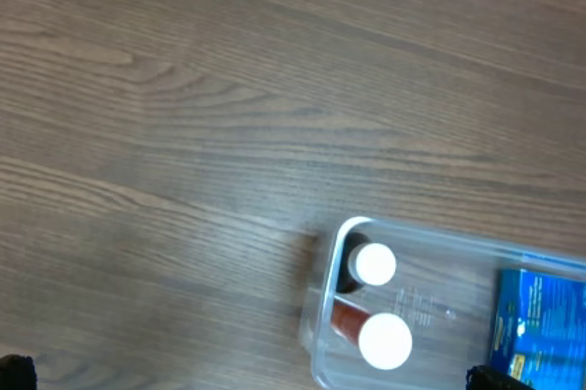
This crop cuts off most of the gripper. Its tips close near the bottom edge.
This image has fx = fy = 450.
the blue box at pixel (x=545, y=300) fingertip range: 42.2 centimetres
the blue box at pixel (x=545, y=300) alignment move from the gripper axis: 27.5 centimetres right / 17.3 centimetres down
